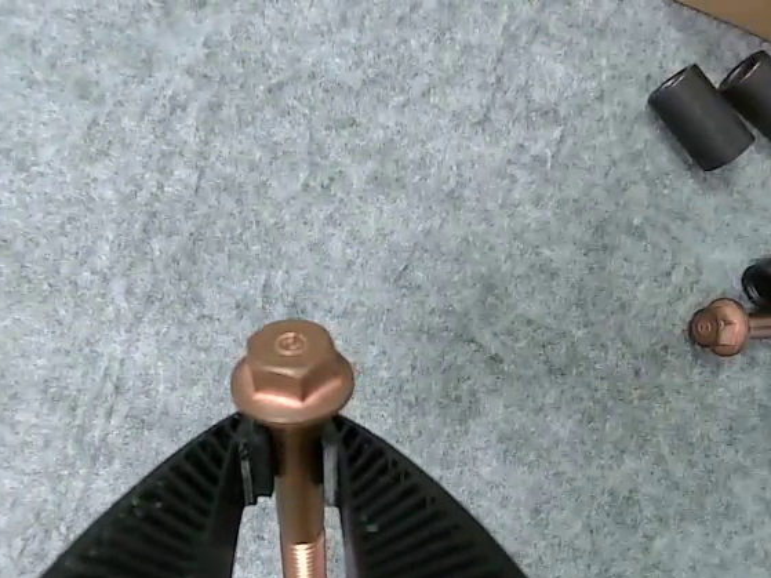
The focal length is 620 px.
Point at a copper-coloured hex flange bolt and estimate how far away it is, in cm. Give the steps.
Position in the image: (720, 327)
Opposite edges: (719, 355), (740, 305)
Size in the image = √((740 - 719)² + (355 - 305)²) = 54 px
Actual size ≈ 1.8 cm
Depth = focal length · actual size / size in the image = 620 · 1.8 / 54 = 20.7 cm
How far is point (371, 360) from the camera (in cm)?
22.4
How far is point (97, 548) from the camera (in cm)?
9.2
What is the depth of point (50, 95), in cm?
21.7
